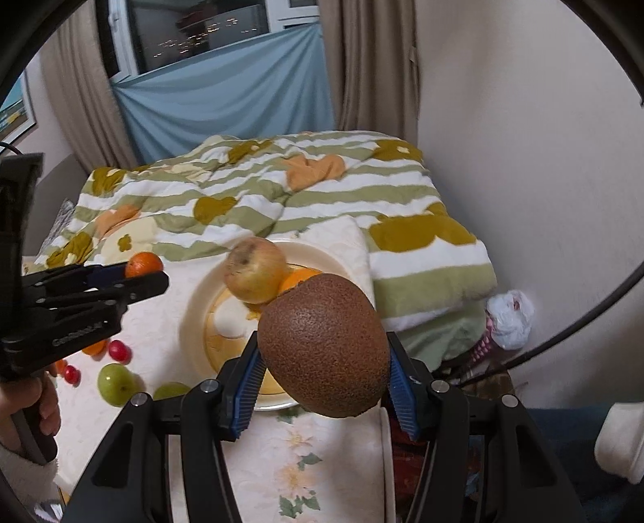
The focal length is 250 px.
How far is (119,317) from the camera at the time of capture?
103 mm

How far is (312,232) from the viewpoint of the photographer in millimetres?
356

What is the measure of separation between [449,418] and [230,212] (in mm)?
656

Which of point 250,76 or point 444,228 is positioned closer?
point 444,228

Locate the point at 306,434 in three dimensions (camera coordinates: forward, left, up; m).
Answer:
(0.186, 0.014, -0.155)

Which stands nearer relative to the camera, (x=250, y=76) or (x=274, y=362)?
(x=274, y=362)

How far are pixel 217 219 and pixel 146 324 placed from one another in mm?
413

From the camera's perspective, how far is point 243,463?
166 millimetres

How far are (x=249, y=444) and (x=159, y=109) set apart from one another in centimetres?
171.7

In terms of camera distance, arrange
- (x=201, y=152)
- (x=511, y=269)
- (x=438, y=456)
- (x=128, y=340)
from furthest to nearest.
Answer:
(x=201, y=152), (x=511, y=269), (x=128, y=340), (x=438, y=456)

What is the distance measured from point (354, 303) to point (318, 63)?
1.457 m

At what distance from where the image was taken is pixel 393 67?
0.923 metres

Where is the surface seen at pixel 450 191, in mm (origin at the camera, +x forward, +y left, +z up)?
(892, -519, 291)

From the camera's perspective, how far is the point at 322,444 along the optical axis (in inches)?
6.98

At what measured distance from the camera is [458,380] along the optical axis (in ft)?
2.451

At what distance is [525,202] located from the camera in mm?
473

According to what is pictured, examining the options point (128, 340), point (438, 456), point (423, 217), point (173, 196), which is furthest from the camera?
point (173, 196)

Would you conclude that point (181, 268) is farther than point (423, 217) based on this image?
No

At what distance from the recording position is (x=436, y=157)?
949mm

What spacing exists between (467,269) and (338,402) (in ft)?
1.383

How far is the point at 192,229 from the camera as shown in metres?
0.701

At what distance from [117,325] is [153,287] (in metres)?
0.056

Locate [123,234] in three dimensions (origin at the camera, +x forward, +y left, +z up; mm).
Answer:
(682, 707, 110)
